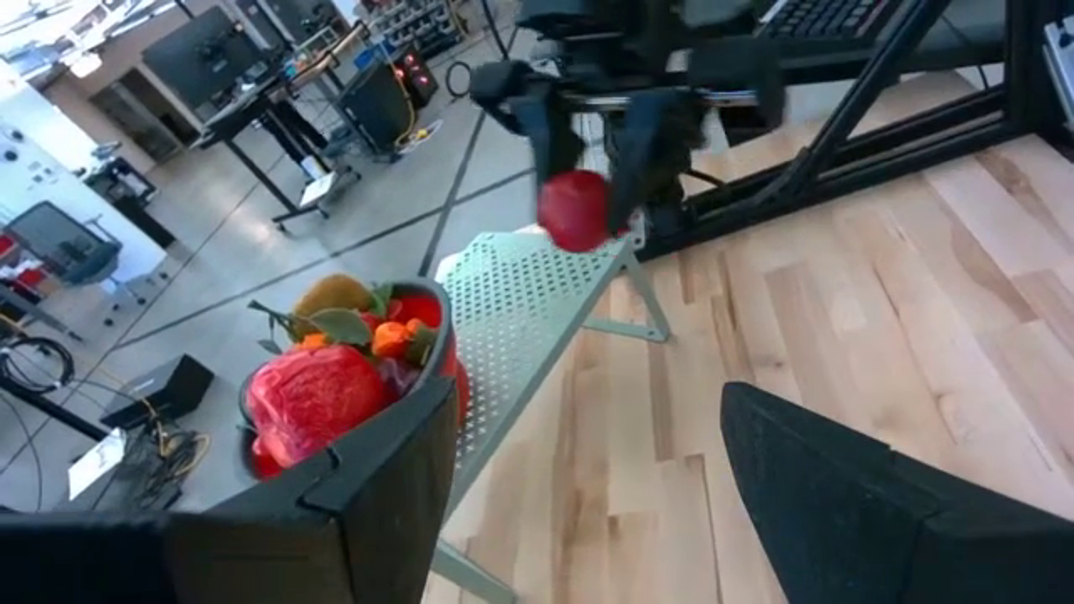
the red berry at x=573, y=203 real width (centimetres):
4.0
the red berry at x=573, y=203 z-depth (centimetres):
30.1
